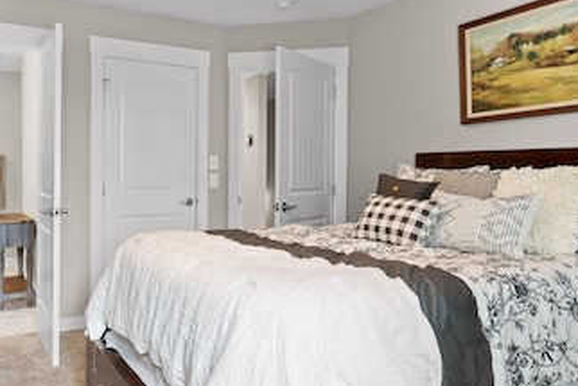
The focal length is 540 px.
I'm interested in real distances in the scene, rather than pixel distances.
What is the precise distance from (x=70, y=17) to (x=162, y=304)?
2955mm

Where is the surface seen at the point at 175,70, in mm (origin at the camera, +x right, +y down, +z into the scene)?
(-937, -1001, 4347)

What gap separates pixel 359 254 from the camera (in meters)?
2.08

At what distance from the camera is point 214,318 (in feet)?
4.90

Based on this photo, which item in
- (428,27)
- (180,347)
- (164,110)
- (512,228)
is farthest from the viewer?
(164,110)

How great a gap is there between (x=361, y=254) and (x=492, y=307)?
541mm

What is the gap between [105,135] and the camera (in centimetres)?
408

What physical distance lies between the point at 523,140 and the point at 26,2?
3.44 metres

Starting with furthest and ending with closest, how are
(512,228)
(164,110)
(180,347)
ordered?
(164,110), (512,228), (180,347)

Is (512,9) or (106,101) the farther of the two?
(106,101)

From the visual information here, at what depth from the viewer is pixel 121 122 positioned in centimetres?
415

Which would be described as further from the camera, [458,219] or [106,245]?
[106,245]

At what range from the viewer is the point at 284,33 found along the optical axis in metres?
4.44

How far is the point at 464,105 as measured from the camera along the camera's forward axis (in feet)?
11.0

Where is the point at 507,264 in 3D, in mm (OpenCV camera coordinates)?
(775, 254, 1960)

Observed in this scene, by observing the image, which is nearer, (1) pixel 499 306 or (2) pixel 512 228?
(1) pixel 499 306

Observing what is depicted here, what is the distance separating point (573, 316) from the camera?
1.88 metres

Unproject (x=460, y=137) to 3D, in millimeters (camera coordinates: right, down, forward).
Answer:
(1076, -355, 3430)

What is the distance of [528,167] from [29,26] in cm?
340

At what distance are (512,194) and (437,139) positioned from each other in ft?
3.56

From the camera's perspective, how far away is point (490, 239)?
2337 millimetres

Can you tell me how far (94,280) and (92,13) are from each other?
2041 millimetres

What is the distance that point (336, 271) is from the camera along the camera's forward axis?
1607mm
